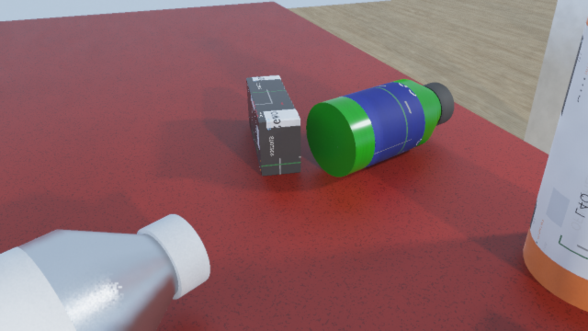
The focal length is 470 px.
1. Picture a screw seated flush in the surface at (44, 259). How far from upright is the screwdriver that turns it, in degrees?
8
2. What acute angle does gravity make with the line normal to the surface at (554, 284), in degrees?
90
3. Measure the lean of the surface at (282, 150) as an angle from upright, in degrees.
0
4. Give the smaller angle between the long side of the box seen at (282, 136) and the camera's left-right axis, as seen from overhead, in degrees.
80
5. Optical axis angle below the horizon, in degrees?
29
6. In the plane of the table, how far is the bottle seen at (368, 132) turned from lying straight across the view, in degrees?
36
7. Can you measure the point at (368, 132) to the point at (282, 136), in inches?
2.0
